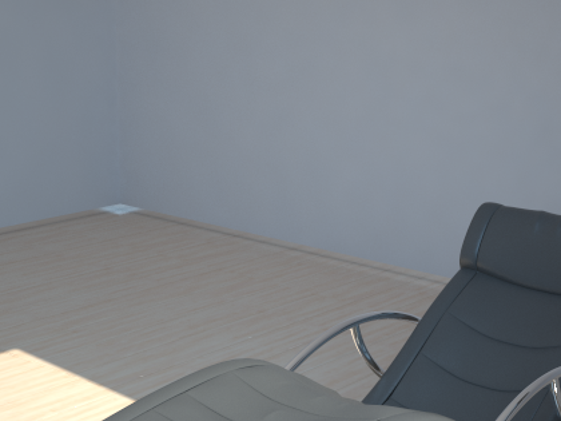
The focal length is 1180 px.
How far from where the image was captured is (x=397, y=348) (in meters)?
5.68

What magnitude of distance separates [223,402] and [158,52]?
16.9 feet

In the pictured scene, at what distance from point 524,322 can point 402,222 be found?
9.34ft

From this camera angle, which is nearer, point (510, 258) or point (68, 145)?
point (510, 258)

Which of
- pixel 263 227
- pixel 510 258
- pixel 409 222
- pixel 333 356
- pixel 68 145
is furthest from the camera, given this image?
pixel 68 145

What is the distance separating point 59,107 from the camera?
805 centimetres

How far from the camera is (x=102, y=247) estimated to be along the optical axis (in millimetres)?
7521

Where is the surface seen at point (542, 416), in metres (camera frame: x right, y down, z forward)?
(0.82, 0.65, 3.66)

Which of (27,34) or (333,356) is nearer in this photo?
(333,356)

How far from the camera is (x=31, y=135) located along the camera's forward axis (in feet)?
26.0

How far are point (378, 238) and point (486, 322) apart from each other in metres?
2.92

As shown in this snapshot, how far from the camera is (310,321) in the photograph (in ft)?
20.0

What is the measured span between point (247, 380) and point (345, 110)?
388 cm

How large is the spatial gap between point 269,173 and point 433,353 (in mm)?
3596

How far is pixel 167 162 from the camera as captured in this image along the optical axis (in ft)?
26.8

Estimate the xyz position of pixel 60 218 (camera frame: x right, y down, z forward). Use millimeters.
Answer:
(-1479, 53, 8204)

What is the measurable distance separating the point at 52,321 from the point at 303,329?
1.27m

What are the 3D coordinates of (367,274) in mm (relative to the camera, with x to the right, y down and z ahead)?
(515, 376, 6932)

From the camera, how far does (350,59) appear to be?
22.8 ft

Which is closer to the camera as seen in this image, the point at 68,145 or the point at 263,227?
the point at 263,227

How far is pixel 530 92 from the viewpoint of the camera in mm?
6161

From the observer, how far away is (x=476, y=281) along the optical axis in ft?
14.1

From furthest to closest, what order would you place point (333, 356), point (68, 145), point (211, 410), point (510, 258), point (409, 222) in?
point (68, 145) → point (409, 222) → point (333, 356) → point (510, 258) → point (211, 410)
